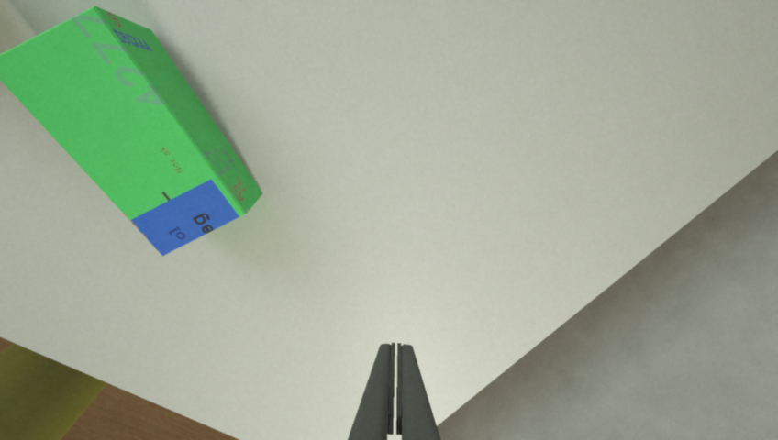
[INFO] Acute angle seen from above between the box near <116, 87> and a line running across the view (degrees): 65
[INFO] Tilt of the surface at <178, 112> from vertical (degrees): 1
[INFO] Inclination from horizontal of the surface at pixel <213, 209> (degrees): 0
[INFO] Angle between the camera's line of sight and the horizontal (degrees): 67
